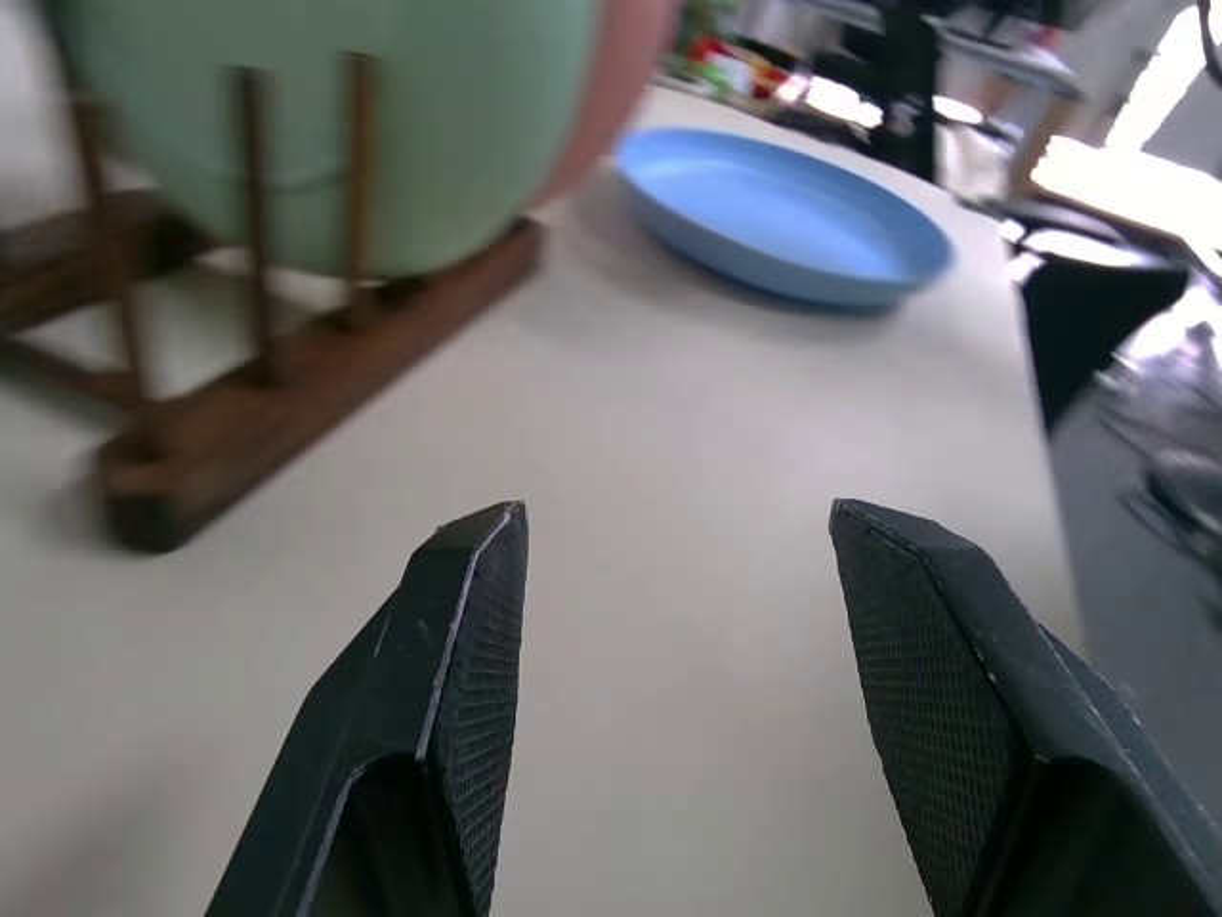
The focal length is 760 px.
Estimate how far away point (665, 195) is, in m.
0.447
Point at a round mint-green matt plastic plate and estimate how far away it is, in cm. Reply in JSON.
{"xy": [482, 77], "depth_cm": 19.4}
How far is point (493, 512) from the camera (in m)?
0.096
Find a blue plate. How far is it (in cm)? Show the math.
Position in the image: (766, 214)
Edge pixels: (621, 167), (938, 273)
Span in pixels = √((938 - 621)² + (273 - 167)²) = 334 px
Real span ≈ 19.0 cm
Distance from the camera = focal length × real span / span in pixels = 760 × 19.0 / 334 = 43.2 cm
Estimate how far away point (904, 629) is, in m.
0.081
